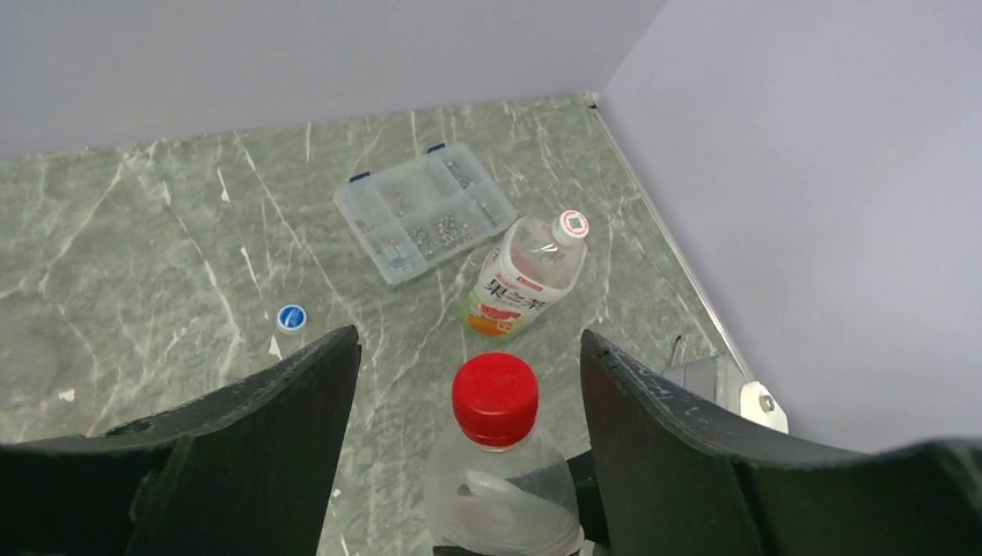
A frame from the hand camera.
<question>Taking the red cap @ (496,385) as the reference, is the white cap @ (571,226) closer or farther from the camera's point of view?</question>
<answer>farther</answer>
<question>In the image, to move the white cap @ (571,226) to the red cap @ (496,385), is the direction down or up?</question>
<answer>down</answer>
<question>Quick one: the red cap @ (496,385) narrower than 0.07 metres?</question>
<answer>yes</answer>
